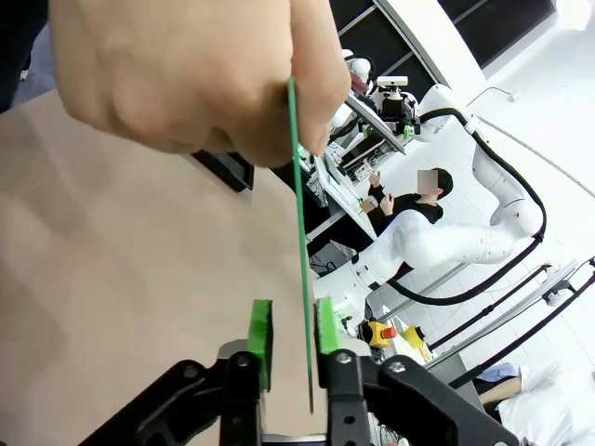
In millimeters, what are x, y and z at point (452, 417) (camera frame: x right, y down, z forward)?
(43, 53, 77)

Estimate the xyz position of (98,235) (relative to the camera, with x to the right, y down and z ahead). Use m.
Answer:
(-0.215, 0.008, 0.322)

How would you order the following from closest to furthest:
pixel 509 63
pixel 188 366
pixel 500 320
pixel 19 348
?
pixel 188 366 → pixel 19 348 → pixel 500 320 → pixel 509 63

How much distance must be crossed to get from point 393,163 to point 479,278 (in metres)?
2.42

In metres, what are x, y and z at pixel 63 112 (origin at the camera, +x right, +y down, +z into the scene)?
(-0.330, -0.163, 0.376)

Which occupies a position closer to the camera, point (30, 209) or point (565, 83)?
point (30, 209)

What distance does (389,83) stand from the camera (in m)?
0.75

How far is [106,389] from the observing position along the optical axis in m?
0.22

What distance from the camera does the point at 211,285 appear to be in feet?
1.40

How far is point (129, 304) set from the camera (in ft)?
1.00

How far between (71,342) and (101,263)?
10.0 centimetres

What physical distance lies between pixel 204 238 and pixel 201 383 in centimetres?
40.4

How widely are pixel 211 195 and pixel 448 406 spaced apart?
546 millimetres

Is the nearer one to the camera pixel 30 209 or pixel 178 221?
pixel 30 209

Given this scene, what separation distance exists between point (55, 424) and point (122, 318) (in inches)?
5.16

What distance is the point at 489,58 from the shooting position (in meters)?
3.97

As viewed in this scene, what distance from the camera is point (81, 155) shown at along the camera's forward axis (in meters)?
0.37

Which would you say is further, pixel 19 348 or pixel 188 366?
pixel 19 348

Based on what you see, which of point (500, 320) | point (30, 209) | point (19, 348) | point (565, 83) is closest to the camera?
point (19, 348)

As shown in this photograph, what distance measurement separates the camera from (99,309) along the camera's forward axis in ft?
0.89

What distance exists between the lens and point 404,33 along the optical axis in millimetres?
3888

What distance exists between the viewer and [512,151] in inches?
126.33

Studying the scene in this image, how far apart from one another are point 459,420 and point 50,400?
0.854ft
